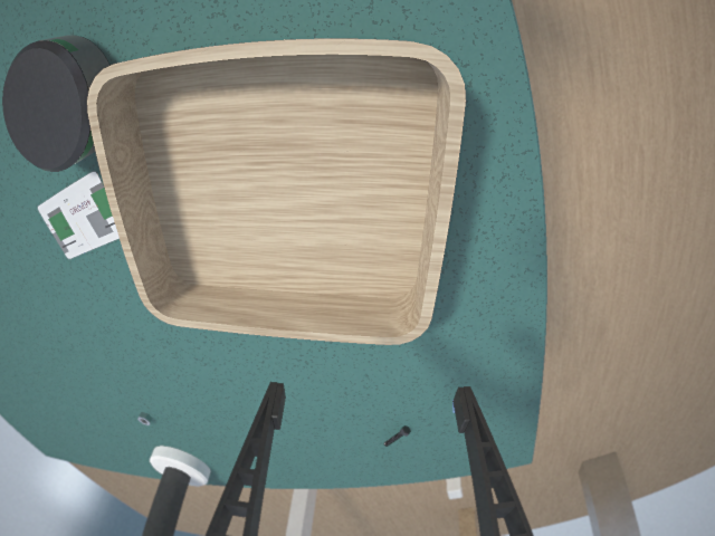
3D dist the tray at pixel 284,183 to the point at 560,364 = 1.765 m
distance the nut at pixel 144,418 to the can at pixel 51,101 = 0.371 m
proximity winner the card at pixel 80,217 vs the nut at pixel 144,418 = the card
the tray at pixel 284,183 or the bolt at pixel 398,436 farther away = the bolt
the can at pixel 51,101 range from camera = 0.152 m
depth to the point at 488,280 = 0.247 m
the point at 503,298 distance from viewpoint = 0.255 m
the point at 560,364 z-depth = 1.579 m
